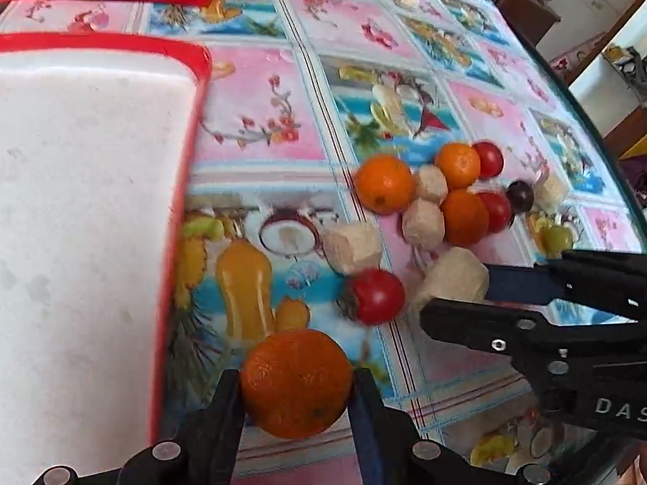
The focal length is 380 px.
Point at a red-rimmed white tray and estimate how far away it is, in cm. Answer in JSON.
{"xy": [0, 282], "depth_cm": 14.2}
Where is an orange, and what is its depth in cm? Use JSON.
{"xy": [295, 378], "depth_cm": 10.2}
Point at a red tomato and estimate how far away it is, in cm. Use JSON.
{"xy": [373, 296], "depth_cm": 17.3}
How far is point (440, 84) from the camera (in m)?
0.32
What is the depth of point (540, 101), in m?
0.41
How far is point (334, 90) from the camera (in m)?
0.27
